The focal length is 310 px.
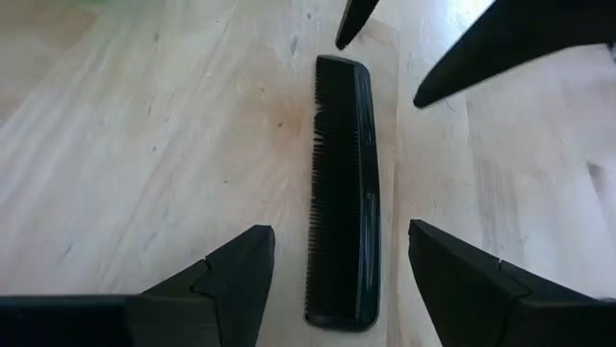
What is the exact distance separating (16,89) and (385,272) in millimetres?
139

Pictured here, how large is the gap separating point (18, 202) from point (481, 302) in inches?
4.87

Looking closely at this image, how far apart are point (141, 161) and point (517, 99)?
20.5 centimetres

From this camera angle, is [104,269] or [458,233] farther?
[458,233]

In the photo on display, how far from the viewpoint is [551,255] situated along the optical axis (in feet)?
0.483

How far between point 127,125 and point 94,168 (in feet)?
0.060

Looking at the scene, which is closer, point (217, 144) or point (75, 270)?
point (75, 270)

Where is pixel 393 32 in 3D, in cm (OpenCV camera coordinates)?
(4.7, -8.2, 17.6)

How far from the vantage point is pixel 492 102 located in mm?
179

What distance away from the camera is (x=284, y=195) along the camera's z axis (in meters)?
0.114

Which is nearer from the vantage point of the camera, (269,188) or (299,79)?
(269,188)

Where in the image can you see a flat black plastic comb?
[344,194]

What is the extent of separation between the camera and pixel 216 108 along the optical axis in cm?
12.1

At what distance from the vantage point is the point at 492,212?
0.146 m

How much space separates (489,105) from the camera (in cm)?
17.7

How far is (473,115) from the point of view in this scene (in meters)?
0.169

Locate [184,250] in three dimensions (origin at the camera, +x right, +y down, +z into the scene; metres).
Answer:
(-0.039, 0.023, 0.097)

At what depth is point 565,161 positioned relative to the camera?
0.180 meters
